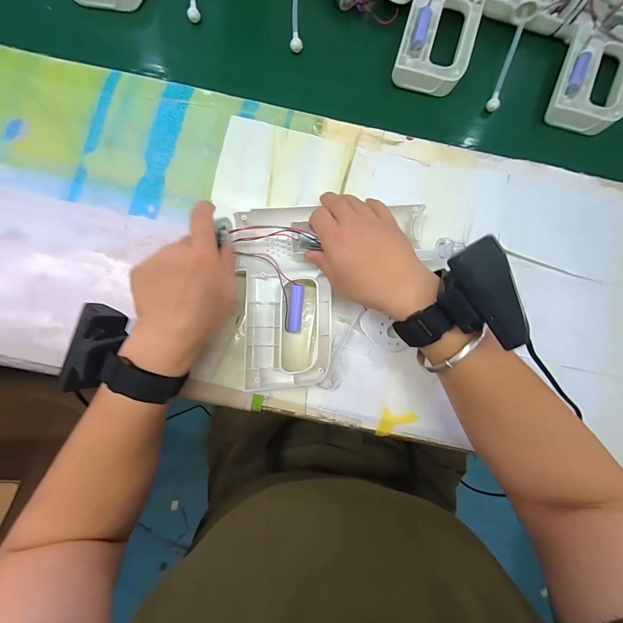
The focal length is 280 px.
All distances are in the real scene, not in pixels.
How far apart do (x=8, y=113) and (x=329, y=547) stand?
532mm

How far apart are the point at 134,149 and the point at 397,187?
0.304 meters

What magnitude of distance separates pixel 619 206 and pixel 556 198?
0.265 feet

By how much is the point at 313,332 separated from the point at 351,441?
16.3 cm

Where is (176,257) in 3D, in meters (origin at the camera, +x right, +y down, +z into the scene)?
(-0.104, -0.041, 0.218)

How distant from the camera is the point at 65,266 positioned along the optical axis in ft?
1.000

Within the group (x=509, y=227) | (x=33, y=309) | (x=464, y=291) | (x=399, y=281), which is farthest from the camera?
(x=509, y=227)

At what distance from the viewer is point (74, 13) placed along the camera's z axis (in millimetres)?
738

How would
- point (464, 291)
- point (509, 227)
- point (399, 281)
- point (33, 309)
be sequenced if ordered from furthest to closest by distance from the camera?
1. point (509, 227)
2. point (33, 309)
3. point (399, 281)
4. point (464, 291)

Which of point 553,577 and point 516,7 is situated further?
point 516,7

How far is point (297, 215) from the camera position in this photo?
0.311m

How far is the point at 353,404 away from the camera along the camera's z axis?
30.4 centimetres

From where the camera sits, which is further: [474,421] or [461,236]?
[461,236]

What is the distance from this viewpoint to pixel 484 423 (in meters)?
0.226

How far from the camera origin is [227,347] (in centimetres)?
30.2

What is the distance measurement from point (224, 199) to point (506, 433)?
342 millimetres

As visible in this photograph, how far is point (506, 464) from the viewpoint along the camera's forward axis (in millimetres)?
221

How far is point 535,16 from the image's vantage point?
367mm

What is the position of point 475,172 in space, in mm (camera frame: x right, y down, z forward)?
(194, -164, 336)

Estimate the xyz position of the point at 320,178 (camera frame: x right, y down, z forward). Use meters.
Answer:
(0.010, -0.155, 0.330)

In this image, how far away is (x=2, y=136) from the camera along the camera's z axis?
31.6cm

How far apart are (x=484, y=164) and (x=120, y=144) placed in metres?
0.421

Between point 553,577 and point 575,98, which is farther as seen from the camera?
point 575,98
